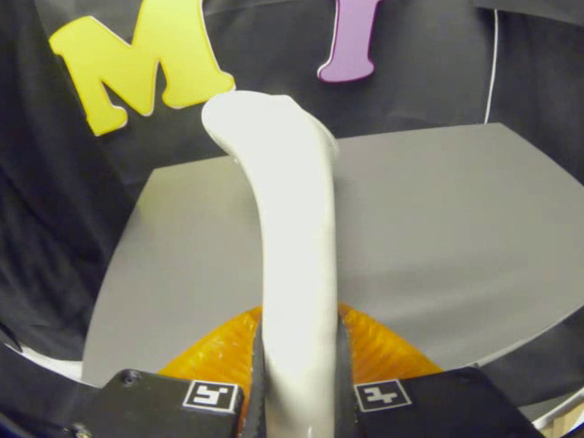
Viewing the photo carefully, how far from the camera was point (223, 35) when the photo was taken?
1.612 ft

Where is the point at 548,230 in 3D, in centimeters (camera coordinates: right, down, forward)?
(23.2, 2.0, 18.8)

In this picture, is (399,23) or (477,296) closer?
(477,296)

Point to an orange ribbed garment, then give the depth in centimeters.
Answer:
(383, 350), 9.9 centimeters

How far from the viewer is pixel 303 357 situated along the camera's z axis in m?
0.103

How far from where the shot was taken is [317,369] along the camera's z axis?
0.326 feet

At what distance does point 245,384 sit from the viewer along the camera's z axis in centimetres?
8.0

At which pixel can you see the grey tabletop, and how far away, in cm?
(468,241), 20.7 cm

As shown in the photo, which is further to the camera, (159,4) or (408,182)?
(159,4)

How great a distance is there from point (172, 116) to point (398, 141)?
0.518m

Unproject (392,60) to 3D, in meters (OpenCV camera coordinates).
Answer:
(0.257, -0.462, 0.608)

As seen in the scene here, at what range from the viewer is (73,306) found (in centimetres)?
22.0

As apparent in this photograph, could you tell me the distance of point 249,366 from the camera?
91mm

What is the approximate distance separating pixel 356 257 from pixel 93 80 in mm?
691

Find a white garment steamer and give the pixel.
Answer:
(292,224)

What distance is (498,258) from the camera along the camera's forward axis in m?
0.186

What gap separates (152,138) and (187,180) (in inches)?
15.63

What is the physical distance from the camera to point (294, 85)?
63.8 centimetres

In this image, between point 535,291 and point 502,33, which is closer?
point 535,291

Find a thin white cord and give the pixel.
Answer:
(493, 70)

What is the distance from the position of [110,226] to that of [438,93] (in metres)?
0.845
